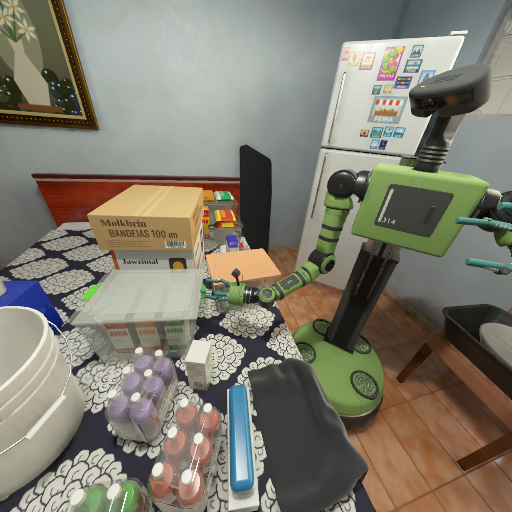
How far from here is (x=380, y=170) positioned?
0.613 meters

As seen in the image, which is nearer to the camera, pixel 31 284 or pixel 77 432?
pixel 77 432

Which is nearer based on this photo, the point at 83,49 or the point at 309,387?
the point at 309,387

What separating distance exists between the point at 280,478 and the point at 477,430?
133.8 cm

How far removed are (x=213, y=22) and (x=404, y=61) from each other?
1.295 meters

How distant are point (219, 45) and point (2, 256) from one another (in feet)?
8.502

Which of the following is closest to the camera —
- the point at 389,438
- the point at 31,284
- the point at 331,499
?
the point at 331,499

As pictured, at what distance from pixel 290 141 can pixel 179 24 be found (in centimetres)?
114.7

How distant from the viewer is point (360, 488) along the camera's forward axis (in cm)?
53.7

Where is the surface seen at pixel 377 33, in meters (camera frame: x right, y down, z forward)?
(1.022, -1.871, 1.735)

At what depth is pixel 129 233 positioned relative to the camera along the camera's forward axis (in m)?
0.795

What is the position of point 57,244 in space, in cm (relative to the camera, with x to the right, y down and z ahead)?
(-134.7, -7.8, 140.0)

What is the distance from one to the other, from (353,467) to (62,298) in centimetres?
132.2

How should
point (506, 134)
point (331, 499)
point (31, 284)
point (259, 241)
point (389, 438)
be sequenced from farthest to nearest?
point (259, 241)
point (506, 134)
point (389, 438)
point (31, 284)
point (331, 499)

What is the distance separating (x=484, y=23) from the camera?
125.8 centimetres

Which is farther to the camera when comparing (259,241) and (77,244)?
(259,241)

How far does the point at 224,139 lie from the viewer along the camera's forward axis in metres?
1.851

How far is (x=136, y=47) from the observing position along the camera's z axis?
55.91 inches

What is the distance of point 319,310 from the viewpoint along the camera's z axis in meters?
1.794

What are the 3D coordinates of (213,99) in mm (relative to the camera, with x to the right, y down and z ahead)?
(-346, -1275, 1680)

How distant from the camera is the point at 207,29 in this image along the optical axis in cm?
146.4

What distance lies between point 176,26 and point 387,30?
1.719 metres

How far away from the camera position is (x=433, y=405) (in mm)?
1215
